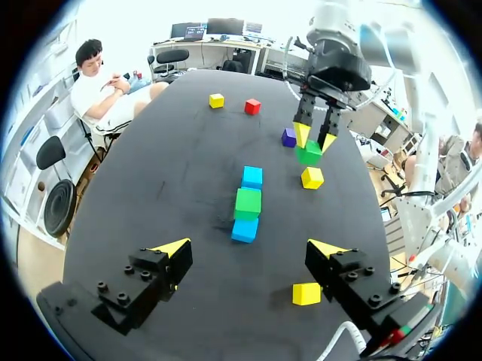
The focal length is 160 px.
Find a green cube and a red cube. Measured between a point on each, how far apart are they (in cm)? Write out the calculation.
Green cube: pixel (248, 198), depth ≈ 19.4 cm
Red cube: pixel (253, 105), depth ≈ 37.5 cm
Gap in the image plane ≈ 22.2 cm
Depth gap = 37.5 − 19.4 = 18.1 cm
Total distance = √(gap in the image plane² + depth gap²) = √(22.2² + 18.1²) = 28.6 cm
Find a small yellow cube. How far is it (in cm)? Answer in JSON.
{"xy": [216, 99], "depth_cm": 37.0}
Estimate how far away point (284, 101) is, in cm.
48.5
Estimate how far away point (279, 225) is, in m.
0.24
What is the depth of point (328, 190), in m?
0.30
